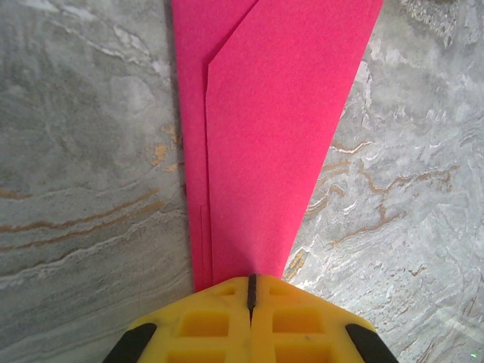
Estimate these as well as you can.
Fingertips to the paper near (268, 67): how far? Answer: Close to 6.7 centimeters.
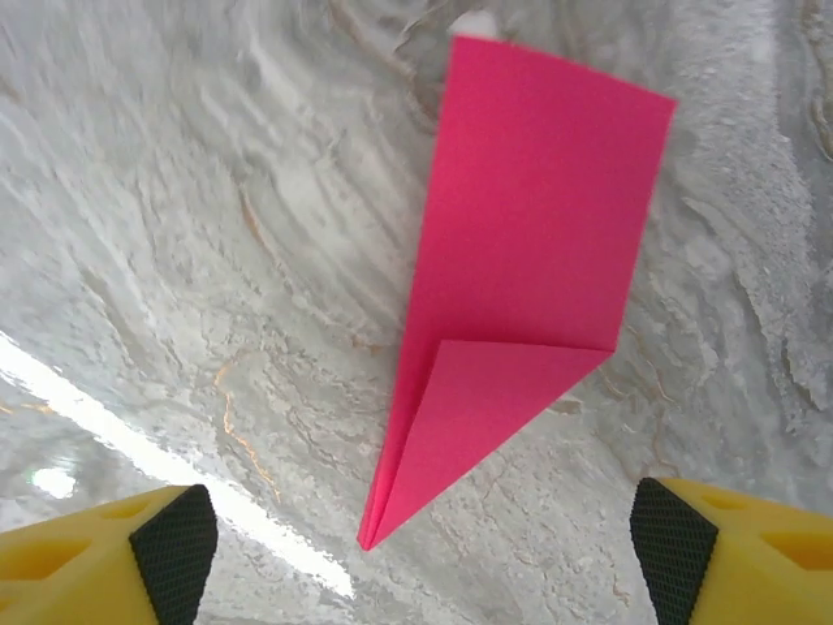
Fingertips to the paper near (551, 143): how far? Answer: Close to 15.4 centimeters.
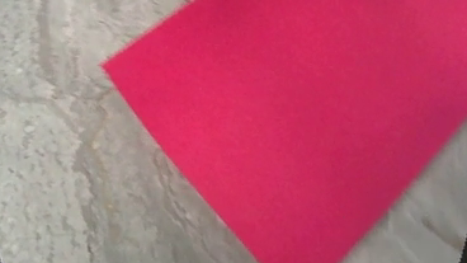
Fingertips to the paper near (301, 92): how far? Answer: Close to 8.8 centimeters.
